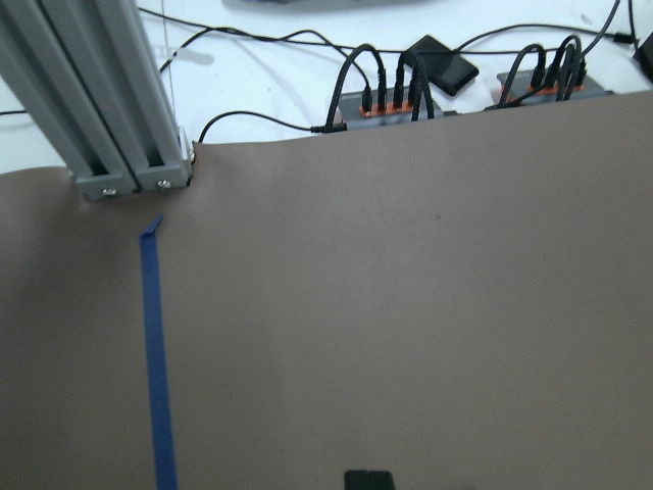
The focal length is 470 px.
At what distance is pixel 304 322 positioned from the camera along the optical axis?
27.7 cm

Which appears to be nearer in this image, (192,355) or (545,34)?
(192,355)

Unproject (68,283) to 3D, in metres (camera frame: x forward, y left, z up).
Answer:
(0.277, 0.152, -0.023)

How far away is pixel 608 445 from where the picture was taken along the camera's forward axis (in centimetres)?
25.8

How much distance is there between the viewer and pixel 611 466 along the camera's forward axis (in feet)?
0.833

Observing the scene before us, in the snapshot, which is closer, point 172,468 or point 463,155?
point 172,468

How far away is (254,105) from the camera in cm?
47.6

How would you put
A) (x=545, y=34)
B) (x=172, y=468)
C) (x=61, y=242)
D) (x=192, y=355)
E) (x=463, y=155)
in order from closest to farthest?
(x=172, y=468) → (x=192, y=355) → (x=61, y=242) → (x=463, y=155) → (x=545, y=34)

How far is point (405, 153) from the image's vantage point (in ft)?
1.091

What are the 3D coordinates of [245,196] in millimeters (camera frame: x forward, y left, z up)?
(309, 54, 31)

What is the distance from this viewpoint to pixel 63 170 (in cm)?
30.4

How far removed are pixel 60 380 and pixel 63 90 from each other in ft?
0.495

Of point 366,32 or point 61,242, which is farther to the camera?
point 366,32

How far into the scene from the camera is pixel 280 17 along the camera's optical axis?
0.532m

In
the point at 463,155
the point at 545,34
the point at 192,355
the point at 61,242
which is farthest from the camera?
the point at 545,34

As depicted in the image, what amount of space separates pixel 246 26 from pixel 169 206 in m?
0.312

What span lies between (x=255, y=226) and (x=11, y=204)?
0.152 meters

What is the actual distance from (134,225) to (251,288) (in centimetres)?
8.5

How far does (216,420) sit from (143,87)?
0.569 ft

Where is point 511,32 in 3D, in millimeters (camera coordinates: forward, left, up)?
(545, -213, 245)

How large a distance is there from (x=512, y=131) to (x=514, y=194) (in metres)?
0.055

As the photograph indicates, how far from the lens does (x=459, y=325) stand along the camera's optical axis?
282 mm

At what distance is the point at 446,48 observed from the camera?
0.514 meters
